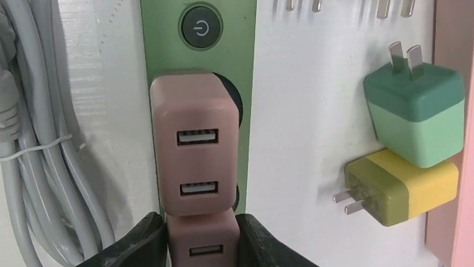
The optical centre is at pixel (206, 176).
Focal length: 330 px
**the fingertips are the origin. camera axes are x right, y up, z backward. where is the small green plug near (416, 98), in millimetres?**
[98, 54, 2]

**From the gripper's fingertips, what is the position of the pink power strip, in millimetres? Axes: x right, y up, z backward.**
[165, -12, -65]

